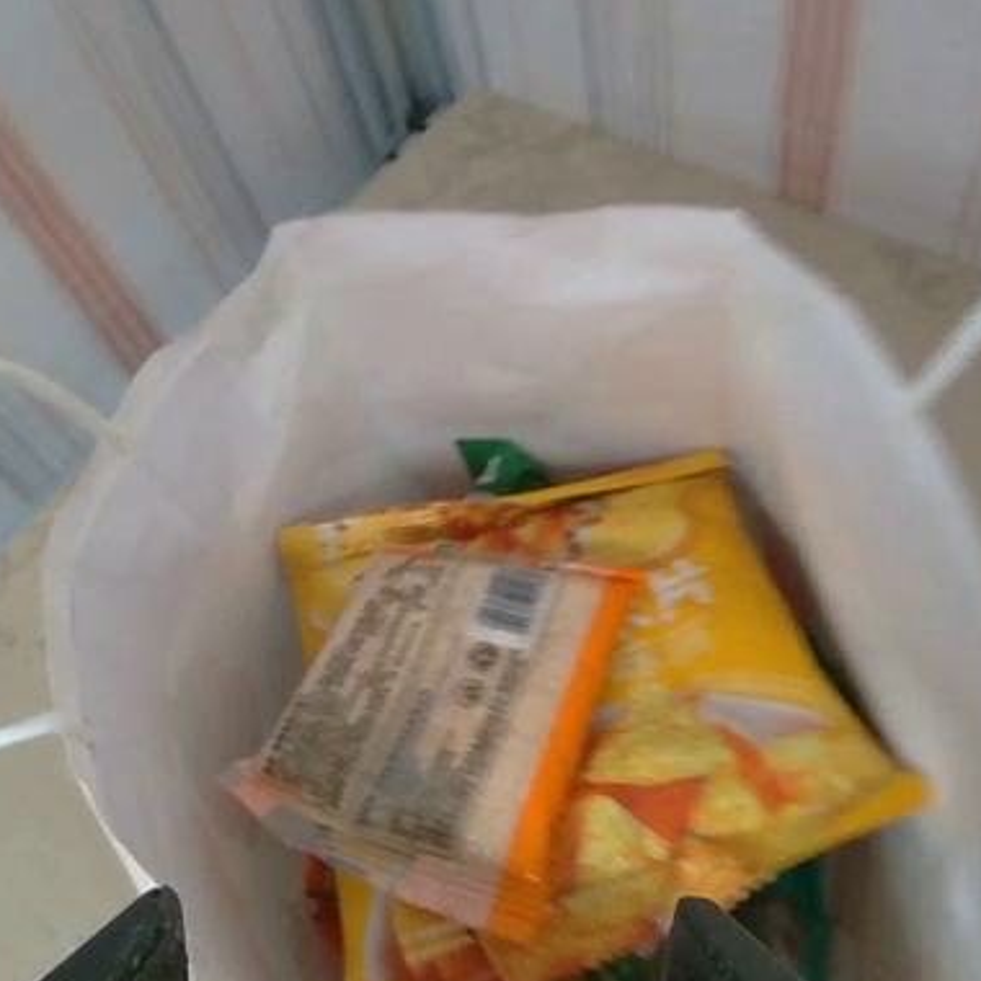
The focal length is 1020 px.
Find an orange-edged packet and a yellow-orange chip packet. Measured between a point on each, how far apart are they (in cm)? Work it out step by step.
Orange-edged packet: pixel (427, 700), depth ≈ 24.9 cm
Yellow-orange chip packet: pixel (737, 739), depth ≈ 23.2 cm
Difference in the image plane ≈ 7.1 cm
Depth difference = 24.9 - 23.2 = 1.7 cm
Distance = √(difference in the image plane² + depth difference²) = √(7.1² + 1.7²) = 7.3 cm
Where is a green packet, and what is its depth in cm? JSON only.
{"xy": [502, 460], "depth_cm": 33.2}
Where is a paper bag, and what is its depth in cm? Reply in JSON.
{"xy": [378, 329], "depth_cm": 28.0}
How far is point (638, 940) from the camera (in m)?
0.214
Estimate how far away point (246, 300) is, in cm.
25.4
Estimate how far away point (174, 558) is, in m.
0.264
